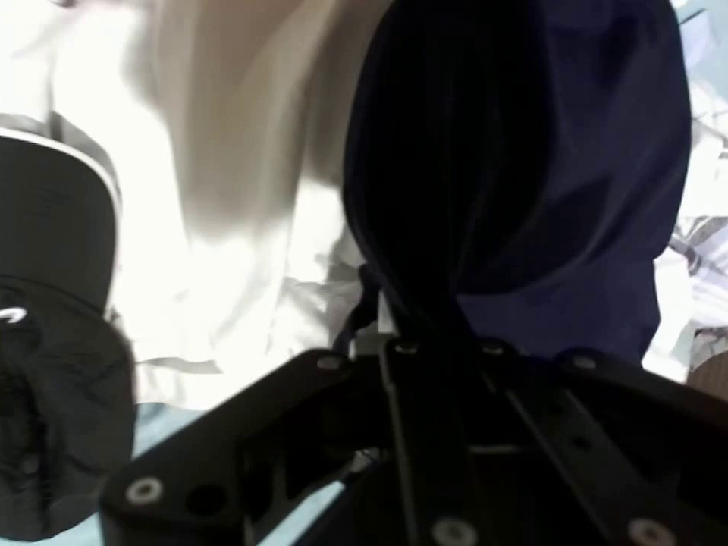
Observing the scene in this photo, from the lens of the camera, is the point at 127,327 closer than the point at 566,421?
No

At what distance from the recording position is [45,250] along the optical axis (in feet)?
0.945

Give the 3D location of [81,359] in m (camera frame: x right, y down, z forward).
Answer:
(-0.172, 0.053, 0.326)

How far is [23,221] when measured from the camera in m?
0.277

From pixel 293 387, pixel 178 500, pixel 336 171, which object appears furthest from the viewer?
pixel 336 171

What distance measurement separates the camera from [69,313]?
0.305m

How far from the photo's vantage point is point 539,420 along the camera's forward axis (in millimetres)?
97

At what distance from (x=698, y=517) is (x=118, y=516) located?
0.259 ft

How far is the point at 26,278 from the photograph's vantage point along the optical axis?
283mm

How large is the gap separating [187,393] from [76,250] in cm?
11.9

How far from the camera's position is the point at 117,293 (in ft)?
1.138

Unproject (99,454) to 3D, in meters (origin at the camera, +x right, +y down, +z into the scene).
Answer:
(-0.173, 0.119, 0.352)

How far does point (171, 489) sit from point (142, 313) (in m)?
0.295

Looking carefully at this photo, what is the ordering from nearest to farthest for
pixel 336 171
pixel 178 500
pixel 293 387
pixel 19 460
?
pixel 178 500
pixel 293 387
pixel 336 171
pixel 19 460

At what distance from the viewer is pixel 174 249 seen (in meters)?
0.342

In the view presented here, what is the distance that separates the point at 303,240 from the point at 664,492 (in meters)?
0.192

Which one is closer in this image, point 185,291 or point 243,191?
point 243,191

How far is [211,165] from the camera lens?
0.254m

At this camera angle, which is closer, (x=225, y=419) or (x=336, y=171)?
(x=225, y=419)

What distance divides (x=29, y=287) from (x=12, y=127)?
0.274 ft

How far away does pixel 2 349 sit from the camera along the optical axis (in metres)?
0.300

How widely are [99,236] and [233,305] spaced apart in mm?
111

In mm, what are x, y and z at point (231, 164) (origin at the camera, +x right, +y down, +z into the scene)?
(-60, -49, 248)
